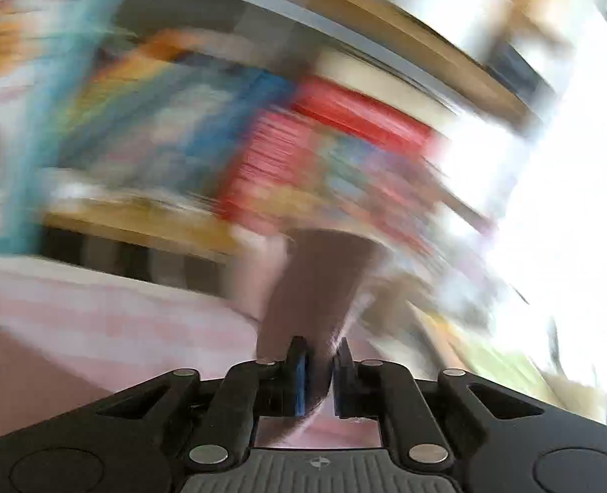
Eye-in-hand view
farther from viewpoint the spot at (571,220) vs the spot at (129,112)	the spot at (571,220)
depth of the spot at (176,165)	0.392 m
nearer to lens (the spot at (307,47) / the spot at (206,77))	the spot at (206,77)
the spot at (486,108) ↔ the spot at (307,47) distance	0.255 m
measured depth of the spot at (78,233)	0.322 m
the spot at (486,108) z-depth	0.447 m
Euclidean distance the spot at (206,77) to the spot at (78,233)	0.206 m
